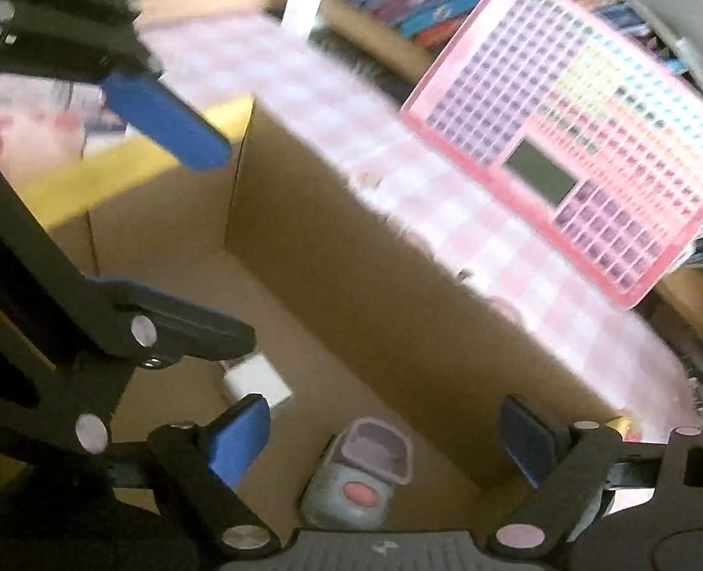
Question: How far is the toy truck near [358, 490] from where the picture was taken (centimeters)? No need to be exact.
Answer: 20

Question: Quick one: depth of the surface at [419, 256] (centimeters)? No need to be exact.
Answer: 20

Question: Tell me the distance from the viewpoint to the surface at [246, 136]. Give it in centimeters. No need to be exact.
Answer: 23

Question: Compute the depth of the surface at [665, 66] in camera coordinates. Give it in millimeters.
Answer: 342

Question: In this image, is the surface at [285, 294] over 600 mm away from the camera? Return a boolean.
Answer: False

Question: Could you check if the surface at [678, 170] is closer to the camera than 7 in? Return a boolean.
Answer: False

